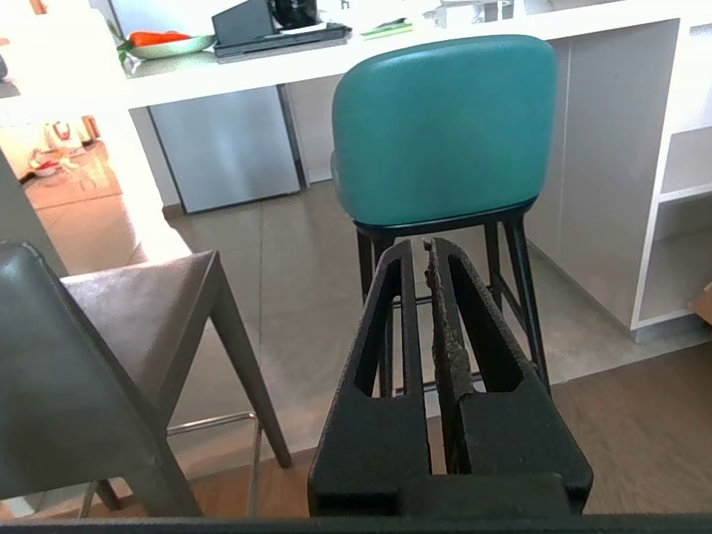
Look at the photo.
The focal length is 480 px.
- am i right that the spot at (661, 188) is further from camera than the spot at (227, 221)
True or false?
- false
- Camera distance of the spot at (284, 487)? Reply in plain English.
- The spot at (284, 487) sits 107.4 cm from the camera.
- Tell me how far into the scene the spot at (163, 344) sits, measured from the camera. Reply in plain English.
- The range from the camera to the spot at (163, 344) is 61.0 cm.
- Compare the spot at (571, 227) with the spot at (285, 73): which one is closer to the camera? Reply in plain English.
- In the comparison between the spot at (571, 227) and the spot at (285, 73), the closer to the camera is the spot at (285, 73).
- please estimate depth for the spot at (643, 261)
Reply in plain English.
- From where the picture was taken, the spot at (643, 261) is about 106.1 cm away.
